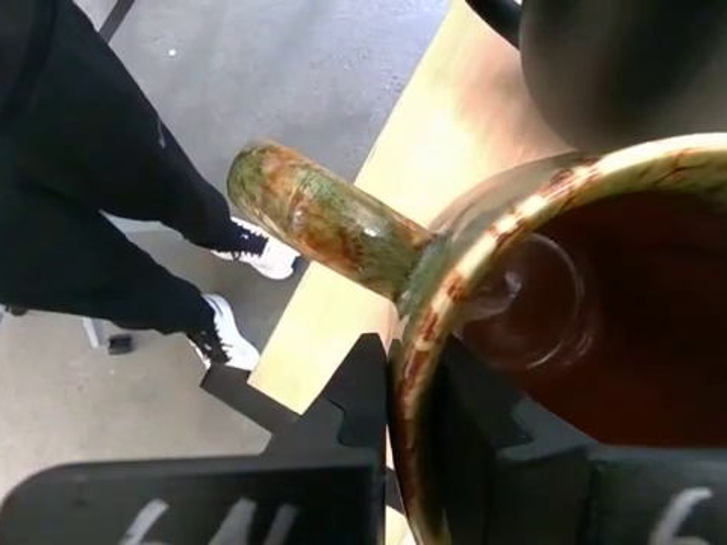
Prompt: Which is nearer to us in this shot, the point at (x=455, y=516) or the point at (x=639, y=391)?
Response: the point at (x=455, y=516)

Prompt: The handle at (x=327, y=214) vs the point at (x=371, y=108), which is nearer the lens?
Response: the handle at (x=327, y=214)

Prompt: How much distance separates the camera from the point at (x=96, y=404)? (Unit: meters)
Response: 1.200 meters

Prompt: the depth at the point at (x=297, y=345)? (Unit: meters)
Response: 0.211 meters

Prompt: Depth check: which is nearer the camera, the point at (x=102, y=401) or the point at (x=446, y=32)?
Response: the point at (x=446, y=32)

Prompt: Estimate how far the handle at (x=327, y=214) lies from the point at (x=371, y=108) in the physical scene. (Unit: meters)
Response: 1.210 meters

